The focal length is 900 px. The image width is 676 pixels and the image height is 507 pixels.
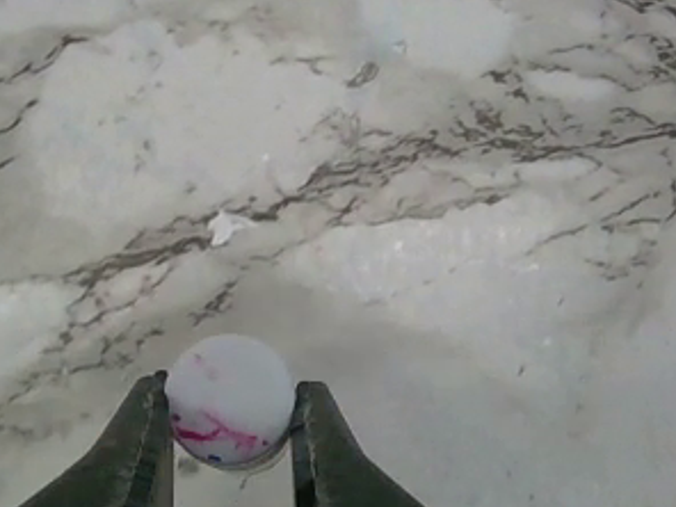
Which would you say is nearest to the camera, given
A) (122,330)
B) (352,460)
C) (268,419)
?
(352,460)

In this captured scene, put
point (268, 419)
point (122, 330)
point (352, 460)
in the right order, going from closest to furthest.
point (352, 460) → point (268, 419) → point (122, 330)

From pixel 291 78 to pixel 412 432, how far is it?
0.261 ft

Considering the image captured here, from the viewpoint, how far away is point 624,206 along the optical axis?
195mm

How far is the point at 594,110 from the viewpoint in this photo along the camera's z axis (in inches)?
7.74

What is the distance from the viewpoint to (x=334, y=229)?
191mm

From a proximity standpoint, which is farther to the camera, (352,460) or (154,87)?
(154,87)

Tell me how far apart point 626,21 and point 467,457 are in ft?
0.327

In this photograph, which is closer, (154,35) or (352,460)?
(352,460)

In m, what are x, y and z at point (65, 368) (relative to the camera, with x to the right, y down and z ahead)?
(-0.058, 0.024, 0.185)

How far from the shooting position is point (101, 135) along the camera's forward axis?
189 millimetres

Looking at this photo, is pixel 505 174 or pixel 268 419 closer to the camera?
pixel 268 419

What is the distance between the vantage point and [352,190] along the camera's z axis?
0.630 feet

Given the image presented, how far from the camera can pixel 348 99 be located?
0.193m

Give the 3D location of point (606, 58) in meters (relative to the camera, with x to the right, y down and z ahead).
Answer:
(0.057, -0.042, 0.198)

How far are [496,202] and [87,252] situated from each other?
88 millimetres

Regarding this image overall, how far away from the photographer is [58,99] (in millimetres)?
189

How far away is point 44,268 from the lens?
0.187 meters

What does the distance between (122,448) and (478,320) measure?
0.100 m

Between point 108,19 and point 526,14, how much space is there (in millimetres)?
90

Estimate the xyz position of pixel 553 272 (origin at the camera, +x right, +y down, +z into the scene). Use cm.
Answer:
(4.6, 0.4, 19.3)

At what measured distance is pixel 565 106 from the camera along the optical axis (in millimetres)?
196

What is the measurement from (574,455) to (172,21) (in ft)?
0.413
